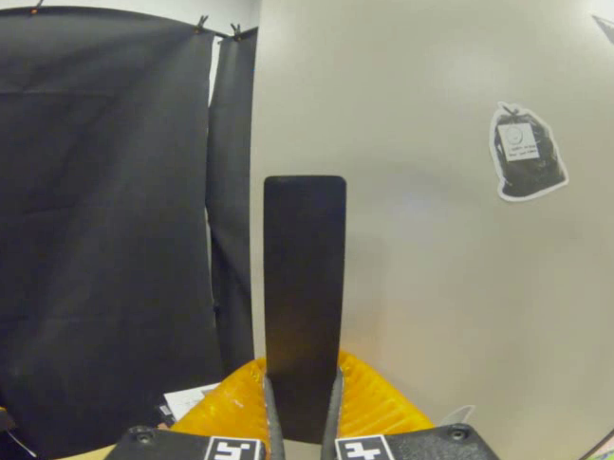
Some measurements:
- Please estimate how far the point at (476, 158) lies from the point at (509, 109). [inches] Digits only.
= 1.6
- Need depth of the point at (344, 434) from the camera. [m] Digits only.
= 0.077
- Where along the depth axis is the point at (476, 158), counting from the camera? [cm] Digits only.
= 13.5
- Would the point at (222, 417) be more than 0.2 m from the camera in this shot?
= no
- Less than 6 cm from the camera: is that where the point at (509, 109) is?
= no
